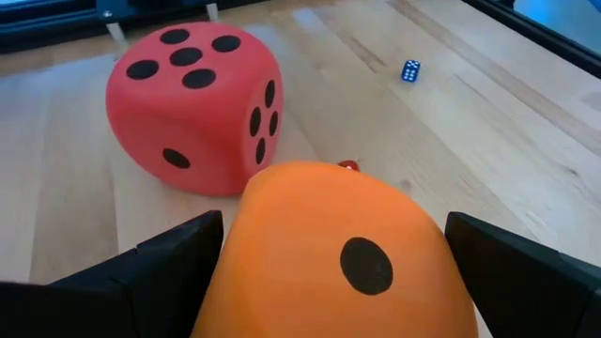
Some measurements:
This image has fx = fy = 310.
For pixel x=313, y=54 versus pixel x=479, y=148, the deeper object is pixel x=313, y=54.
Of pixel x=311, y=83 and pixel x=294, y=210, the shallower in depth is pixel x=294, y=210.
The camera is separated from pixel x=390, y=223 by 98mm.
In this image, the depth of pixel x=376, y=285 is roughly 84mm.
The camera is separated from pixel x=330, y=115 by 257mm.
